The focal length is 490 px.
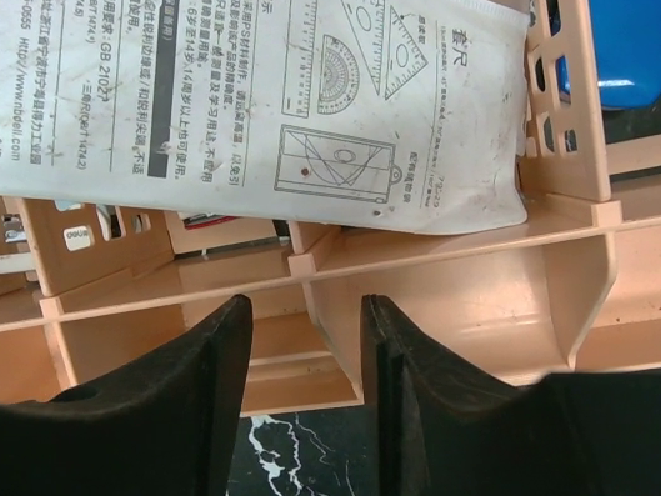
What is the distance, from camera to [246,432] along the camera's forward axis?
247 millimetres

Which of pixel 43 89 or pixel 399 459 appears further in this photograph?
pixel 43 89

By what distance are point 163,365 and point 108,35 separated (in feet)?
0.24

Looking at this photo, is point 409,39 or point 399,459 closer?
point 399,459

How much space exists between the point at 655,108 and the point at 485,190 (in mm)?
98

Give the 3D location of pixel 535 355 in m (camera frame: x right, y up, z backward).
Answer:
(0.077, -0.040, -0.183)

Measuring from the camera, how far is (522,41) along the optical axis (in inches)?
6.40

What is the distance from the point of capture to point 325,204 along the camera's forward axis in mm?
134

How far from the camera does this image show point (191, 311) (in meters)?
0.24

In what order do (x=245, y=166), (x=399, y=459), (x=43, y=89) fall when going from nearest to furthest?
(x=399, y=459), (x=43, y=89), (x=245, y=166)

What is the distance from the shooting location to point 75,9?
0.10 metres

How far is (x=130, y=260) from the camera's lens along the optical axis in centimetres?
19.8

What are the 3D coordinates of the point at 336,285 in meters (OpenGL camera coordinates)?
(0.002, -0.012, -0.164)

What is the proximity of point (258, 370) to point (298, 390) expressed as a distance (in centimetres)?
2.3

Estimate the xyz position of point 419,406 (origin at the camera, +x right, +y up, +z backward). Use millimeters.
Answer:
(12, -21, -65)

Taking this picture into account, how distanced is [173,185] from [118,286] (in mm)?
80

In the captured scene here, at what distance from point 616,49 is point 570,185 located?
0.215 ft

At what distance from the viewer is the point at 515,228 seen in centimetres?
14.9

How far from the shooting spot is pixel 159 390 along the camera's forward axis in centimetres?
7.4

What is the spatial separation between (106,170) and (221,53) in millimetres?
39

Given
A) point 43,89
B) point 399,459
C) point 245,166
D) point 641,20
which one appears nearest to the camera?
point 399,459

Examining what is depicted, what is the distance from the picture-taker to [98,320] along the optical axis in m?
0.17

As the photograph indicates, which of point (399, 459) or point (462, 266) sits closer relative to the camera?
point (399, 459)
